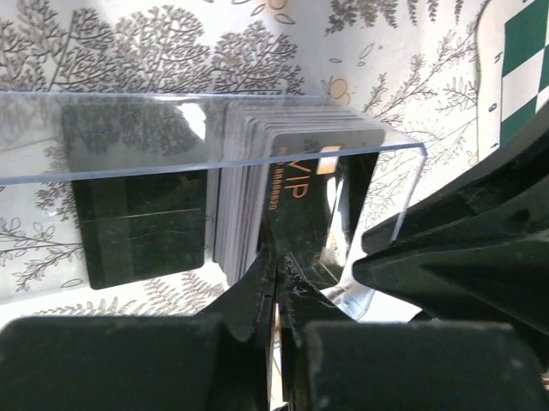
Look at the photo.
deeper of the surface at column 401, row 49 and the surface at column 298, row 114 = surface at column 401, row 49
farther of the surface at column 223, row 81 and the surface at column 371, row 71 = surface at column 371, row 71
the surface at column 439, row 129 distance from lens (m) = 0.234
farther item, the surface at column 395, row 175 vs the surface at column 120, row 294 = surface at column 395, row 175
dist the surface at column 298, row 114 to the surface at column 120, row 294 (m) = 0.124
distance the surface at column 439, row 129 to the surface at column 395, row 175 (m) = 0.040
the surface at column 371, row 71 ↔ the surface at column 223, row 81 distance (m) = 0.078
